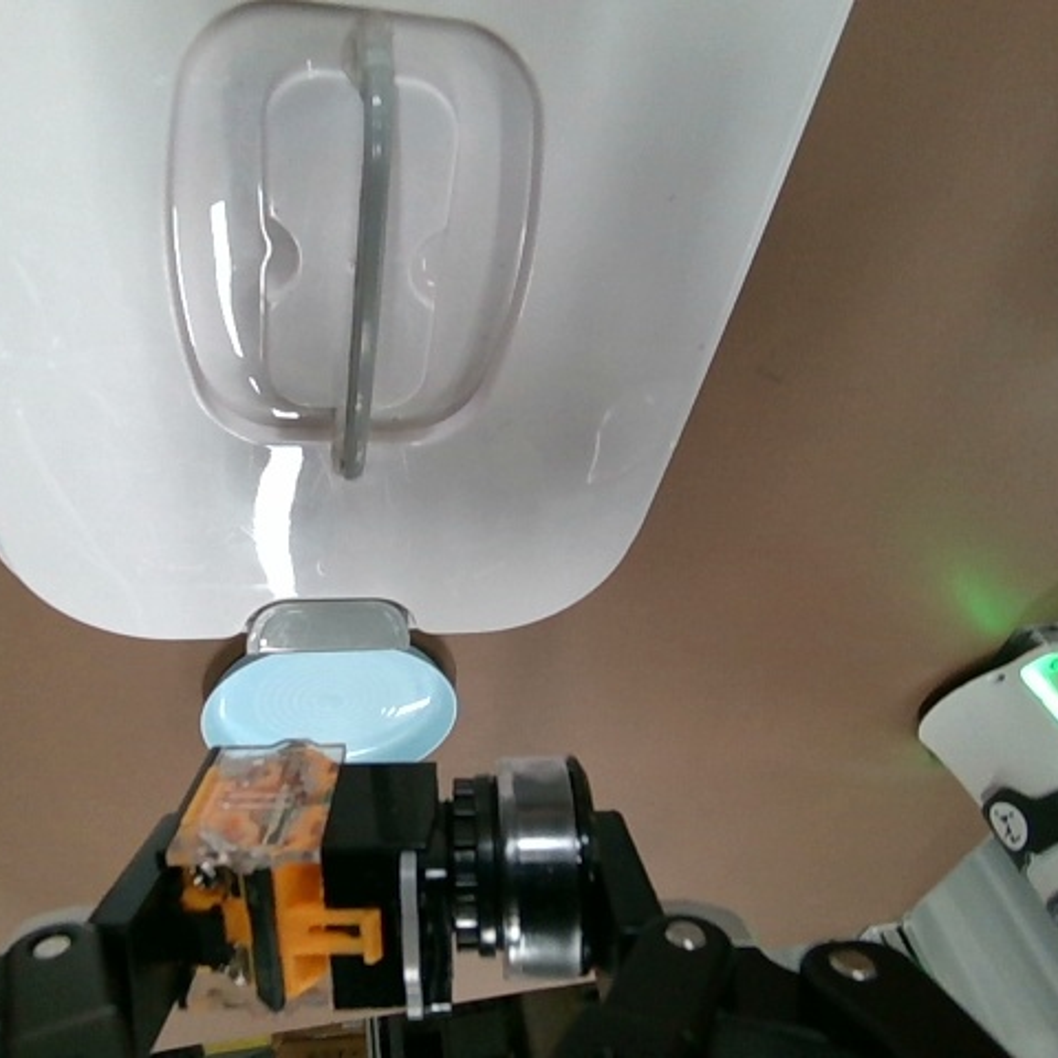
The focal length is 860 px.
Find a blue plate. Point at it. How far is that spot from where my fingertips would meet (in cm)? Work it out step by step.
Where the fingertips would meet: pixel (391, 843), depth ≈ 16.4 cm
Blue plate: pixel (382, 704), depth ≈ 64.7 cm
Ahead = object depth - fingertip depth = 64.7 - 16.4 = 48.3 cm
Right of the fingertips ≈ -3.9 cm
Down from the fingertips ≈ 7.0 cm
Distance = √(ahead² + right² + down²) = √(48.3² + (-3.9)² + 7.0²) = 49.0 cm
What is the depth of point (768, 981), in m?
0.108
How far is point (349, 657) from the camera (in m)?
0.598
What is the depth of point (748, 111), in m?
0.221
